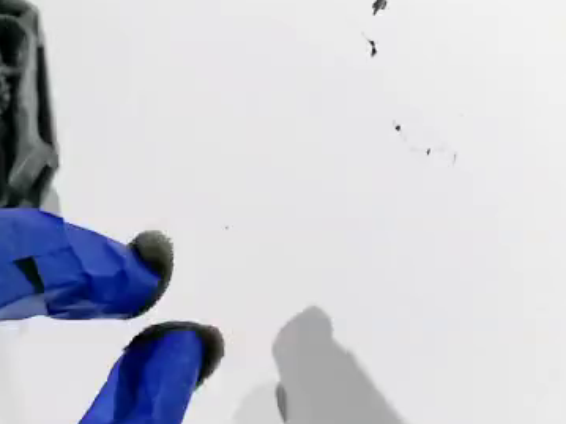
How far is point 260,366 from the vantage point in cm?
16.3

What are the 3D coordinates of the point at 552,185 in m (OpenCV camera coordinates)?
(0.041, -0.004, 0.110)

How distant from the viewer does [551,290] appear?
10.7 cm

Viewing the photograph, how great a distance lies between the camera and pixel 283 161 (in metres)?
0.171

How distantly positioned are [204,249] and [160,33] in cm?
9.1

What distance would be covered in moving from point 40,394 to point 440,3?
23.2 centimetres

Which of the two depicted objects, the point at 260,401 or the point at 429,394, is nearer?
the point at 429,394

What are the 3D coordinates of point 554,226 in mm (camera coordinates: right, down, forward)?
(40, 2, 109)

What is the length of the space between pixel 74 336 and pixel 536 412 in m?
0.201

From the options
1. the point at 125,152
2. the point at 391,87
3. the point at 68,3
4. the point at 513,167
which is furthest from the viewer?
the point at 68,3

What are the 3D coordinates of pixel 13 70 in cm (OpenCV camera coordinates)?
(-14.0, -7.3, 37.2)

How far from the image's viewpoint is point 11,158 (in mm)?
354

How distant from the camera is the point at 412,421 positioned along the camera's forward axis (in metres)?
0.123

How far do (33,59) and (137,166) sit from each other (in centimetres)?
16.3

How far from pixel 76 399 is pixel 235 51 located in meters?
0.141

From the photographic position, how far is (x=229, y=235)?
186 millimetres

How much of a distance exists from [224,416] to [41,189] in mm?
201

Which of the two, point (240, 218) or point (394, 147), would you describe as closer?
point (394, 147)

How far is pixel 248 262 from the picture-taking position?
175 mm

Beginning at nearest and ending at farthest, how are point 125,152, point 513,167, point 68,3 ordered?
point 513,167
point 125,152
point 68,3

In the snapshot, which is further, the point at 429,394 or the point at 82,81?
the point at 82,81

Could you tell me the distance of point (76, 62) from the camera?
32.4 centimetres

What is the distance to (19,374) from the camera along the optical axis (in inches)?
12.61
